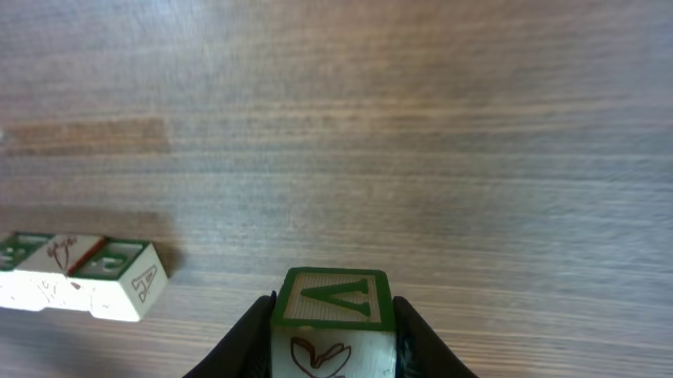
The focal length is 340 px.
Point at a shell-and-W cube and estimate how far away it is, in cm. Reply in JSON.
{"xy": [332, 318], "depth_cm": 8.1}
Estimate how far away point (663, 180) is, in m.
0.127
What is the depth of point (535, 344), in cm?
18.6
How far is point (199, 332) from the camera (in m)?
0.227
